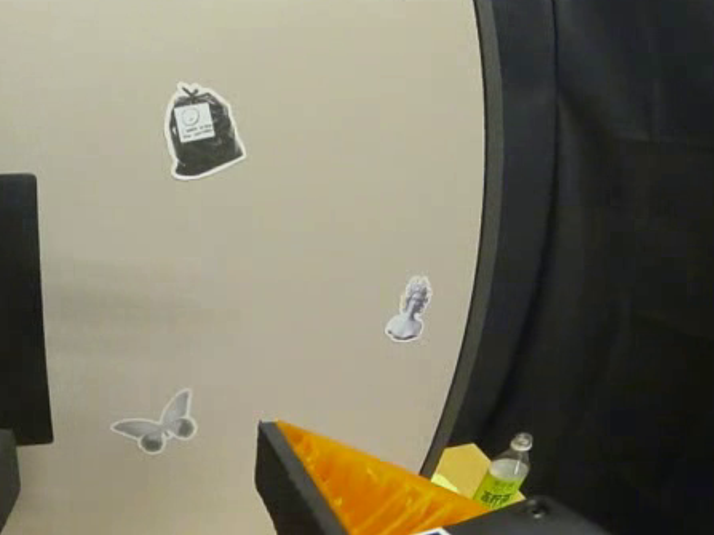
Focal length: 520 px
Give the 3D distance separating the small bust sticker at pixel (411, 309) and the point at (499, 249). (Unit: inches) roughly 31 inches
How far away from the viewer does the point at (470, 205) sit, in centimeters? roughly 36 centimeters
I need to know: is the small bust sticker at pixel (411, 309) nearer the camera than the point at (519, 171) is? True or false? true
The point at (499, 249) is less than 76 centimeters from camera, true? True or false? false
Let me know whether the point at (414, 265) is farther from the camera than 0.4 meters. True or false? false
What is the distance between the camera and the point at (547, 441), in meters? roughly 1.10 meters
